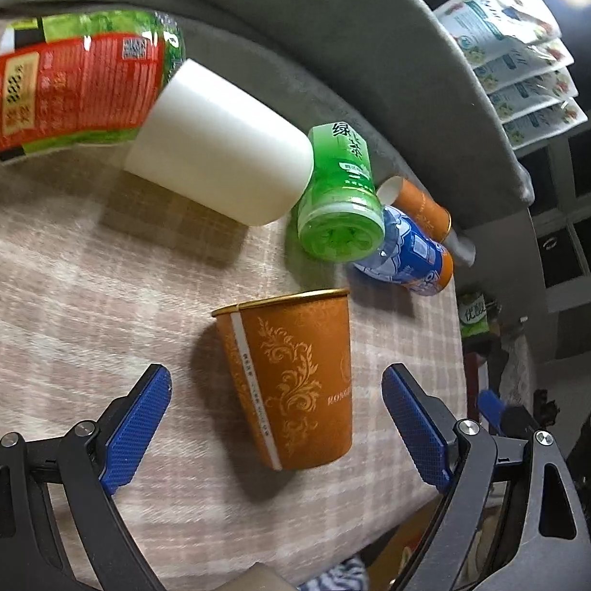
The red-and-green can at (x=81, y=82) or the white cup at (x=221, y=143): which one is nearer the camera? The red-and-green can.
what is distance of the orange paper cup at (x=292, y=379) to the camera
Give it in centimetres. 12.0 centimetres, roughly.
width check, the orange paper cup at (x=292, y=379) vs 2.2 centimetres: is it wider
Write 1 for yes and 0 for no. 1
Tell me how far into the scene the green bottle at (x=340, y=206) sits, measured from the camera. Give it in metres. It's about 0.185 metres away.
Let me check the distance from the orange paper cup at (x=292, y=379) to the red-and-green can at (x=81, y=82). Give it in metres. I'd say 0.158 metres.
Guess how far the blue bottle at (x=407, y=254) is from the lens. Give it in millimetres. 227 millimetres, roughly.
